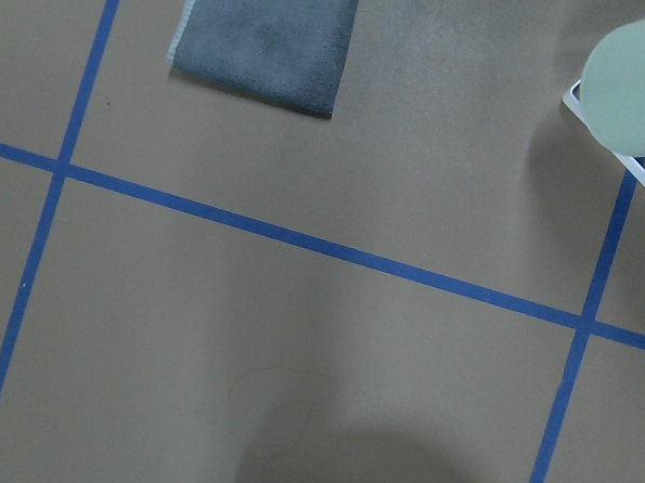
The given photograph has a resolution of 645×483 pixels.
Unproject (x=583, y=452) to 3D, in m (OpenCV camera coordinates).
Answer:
(0.183, 0.148, 0.348)

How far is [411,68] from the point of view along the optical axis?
0.359 m

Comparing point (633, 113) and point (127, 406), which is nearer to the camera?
point (633, 113)

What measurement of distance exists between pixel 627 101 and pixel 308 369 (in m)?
0.260

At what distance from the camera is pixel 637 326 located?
346mm

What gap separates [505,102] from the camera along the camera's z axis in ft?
1.160

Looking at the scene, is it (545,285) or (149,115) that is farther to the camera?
(149,115)

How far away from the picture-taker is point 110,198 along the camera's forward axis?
14.81 inches

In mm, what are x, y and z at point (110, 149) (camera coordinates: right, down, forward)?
(-158, -68, 376)

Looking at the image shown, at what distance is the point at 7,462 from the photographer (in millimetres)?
382

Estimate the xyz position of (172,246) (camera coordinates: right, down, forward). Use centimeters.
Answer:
(-11.1, 0.4, 37.2)

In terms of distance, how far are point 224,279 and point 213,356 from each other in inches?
2.25

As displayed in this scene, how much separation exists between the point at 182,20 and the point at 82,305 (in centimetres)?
22.2

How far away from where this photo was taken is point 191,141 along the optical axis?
371 millimetres

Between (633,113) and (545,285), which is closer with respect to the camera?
(633,113)

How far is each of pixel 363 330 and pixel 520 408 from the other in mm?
123

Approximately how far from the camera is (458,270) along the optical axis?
356 mm

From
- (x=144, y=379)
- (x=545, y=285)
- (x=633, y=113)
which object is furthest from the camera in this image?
(x=144, y=379)

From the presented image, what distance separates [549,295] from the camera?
351mm

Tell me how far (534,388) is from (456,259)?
106mm

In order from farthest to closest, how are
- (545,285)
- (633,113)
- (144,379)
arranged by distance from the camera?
(144,379) → (545,285) → (633,113)

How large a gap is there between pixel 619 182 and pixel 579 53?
9.5 cm

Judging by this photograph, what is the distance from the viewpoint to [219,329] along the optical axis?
0.369m
